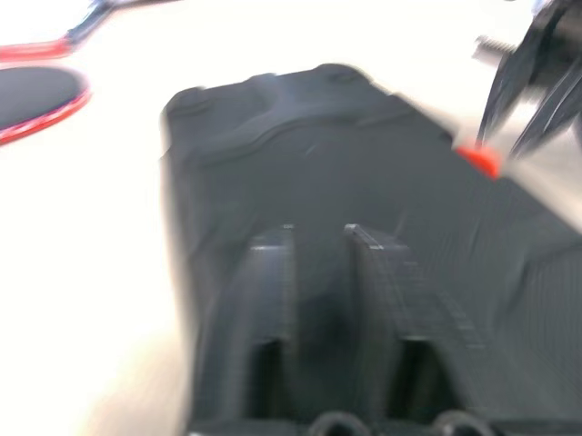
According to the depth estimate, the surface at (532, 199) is 7 in from the camera.
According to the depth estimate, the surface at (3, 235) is 7 in from the camera.
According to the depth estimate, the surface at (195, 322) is 6 in from the camera.
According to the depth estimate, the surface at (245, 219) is 6 in from the camera.
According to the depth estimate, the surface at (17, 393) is 5 in from the camera.
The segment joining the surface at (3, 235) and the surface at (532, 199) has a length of 10 in.
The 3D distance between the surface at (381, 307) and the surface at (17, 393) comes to 5 in.
